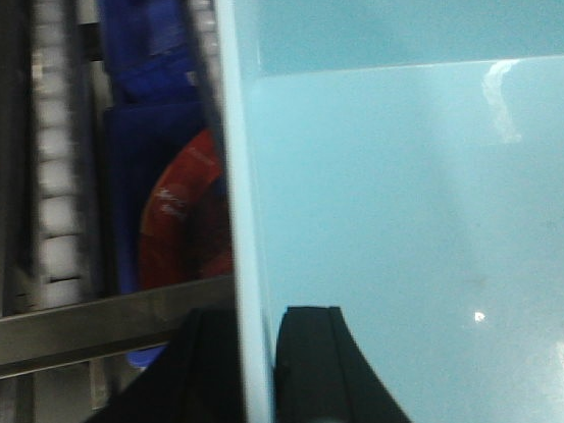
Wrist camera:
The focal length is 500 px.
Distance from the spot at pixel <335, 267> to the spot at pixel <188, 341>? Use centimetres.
11.4 centimetres.

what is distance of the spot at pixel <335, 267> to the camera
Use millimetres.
201 millimetres.

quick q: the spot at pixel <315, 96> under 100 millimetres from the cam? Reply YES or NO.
NO.

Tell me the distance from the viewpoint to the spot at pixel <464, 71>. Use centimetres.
22.8 centimetres.

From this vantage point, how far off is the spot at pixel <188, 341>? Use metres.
0.094 metres.

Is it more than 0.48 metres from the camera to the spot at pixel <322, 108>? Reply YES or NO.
NO.

